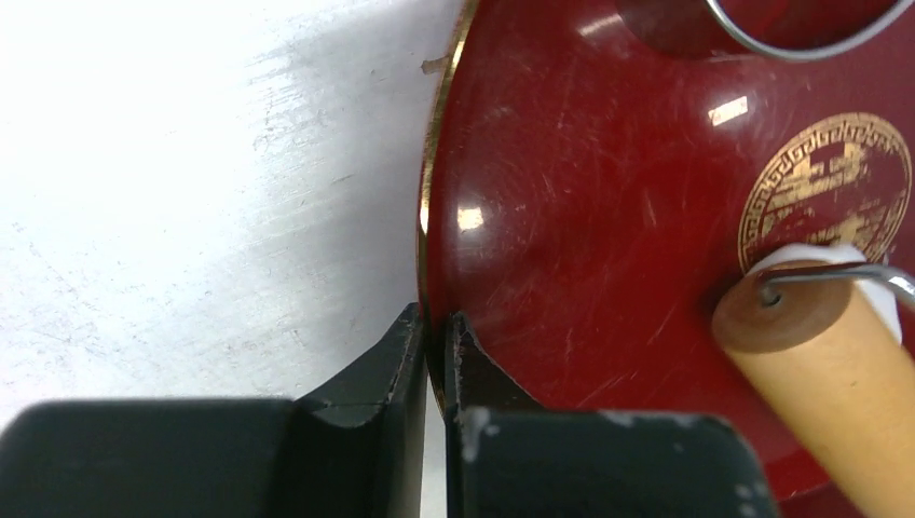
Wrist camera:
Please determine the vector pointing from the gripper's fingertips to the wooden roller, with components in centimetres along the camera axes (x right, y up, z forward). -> 10.8, -0.9, -2.0
